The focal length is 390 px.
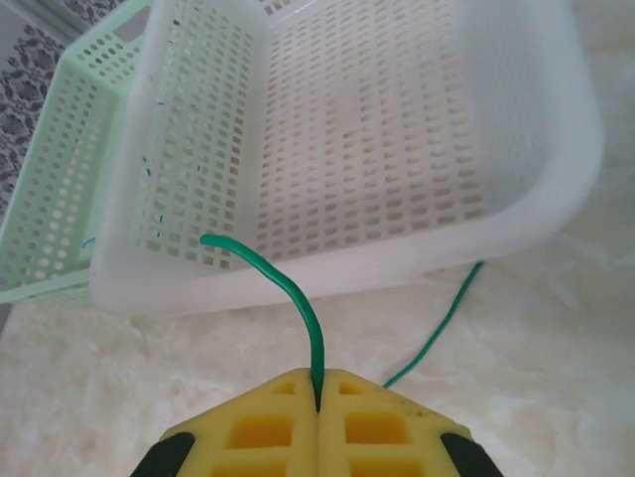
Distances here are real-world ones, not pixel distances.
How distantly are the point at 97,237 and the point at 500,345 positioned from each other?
0.806 feet

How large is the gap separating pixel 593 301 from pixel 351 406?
17.2cm

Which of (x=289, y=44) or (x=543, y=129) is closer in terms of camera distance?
(x=543, y=129)

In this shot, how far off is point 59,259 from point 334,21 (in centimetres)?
39.0

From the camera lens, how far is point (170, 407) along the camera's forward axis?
1.016 ft

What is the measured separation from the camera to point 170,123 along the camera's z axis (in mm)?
296

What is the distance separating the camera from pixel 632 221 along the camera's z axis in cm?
19.0

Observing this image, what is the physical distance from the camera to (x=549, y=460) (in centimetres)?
17.6

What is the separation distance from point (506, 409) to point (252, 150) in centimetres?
27.2

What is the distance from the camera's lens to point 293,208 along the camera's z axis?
30.3 cm

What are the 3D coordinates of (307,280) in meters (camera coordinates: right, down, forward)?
(-0.004, 0.015, 0.151)

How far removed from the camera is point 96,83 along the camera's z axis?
52.8cm

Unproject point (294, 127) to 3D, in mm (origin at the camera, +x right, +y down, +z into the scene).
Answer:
(-20, -98, 332)

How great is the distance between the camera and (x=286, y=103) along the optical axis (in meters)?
0.347

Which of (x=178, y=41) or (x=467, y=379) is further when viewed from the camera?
(x=178, y=41)

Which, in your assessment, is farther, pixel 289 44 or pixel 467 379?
pixel 289 44

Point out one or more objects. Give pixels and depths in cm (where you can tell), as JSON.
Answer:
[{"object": "white basket", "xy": [556, 199], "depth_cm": 11.3}, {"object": "green cable", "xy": [316, 341]}]

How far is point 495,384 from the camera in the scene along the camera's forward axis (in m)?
0.198
